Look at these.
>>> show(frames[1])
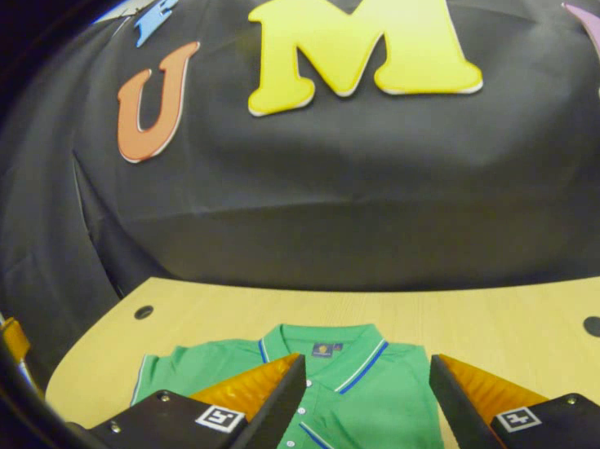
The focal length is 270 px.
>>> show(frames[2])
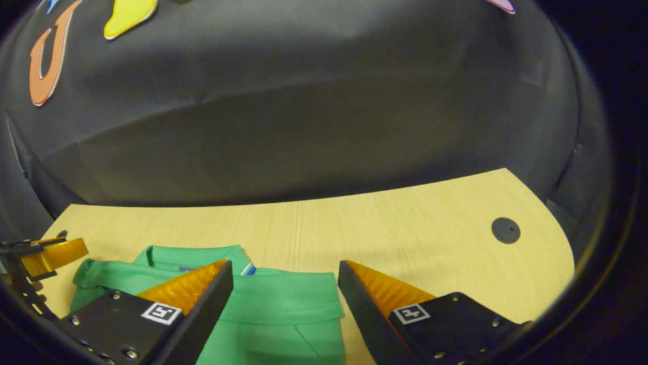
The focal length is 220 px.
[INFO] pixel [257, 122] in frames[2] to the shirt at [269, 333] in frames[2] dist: 25.5 centimetres
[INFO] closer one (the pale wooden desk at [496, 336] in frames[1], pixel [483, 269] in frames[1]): The pale wooden desk at [496, 336] in frames[1]
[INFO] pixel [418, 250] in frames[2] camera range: 22.3 centimetres
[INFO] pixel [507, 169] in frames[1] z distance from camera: 26.7 centimetres
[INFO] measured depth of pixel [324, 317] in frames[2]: 16.6 centimetres
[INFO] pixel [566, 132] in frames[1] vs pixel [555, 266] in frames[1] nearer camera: Pixel [566, 132] in frames[1]
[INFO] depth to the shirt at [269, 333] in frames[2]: 14.7 centimetres
